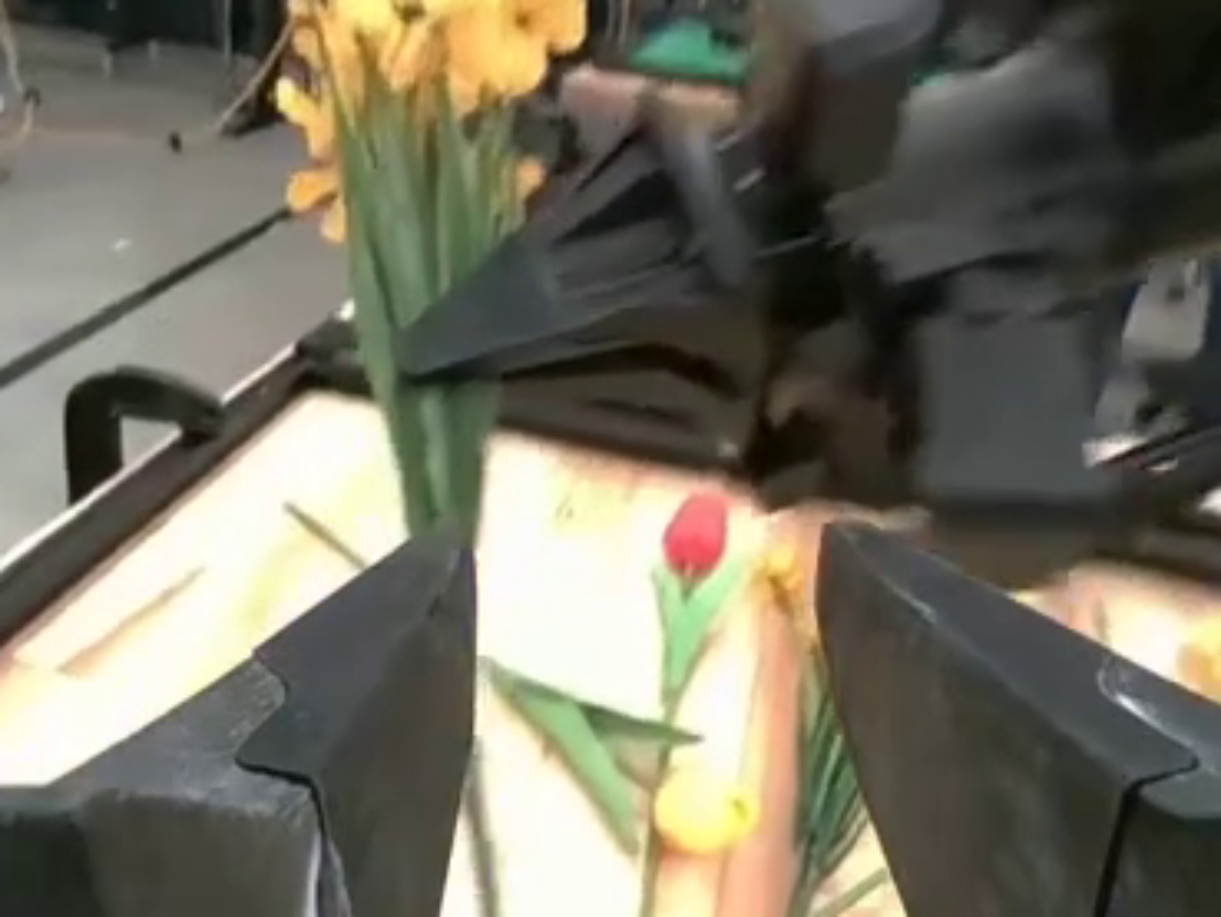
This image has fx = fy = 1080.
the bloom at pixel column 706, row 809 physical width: 0.035 metres
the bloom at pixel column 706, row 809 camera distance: 0.417 metres
